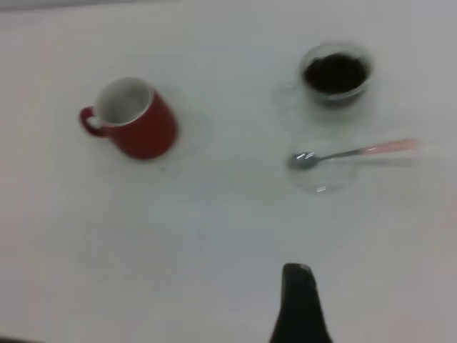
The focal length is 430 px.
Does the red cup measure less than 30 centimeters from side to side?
yes
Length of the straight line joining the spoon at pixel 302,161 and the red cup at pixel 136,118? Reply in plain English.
The spoon at pixel 302,161 and the red cup at pixel 136,118 are 21.2 centimeters apart.
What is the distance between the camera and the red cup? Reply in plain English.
The camera sees the red cup at a depth of 52.3 centimeters.
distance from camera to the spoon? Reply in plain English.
Measured from the camera, the spoon is 54.7 centimeters away.
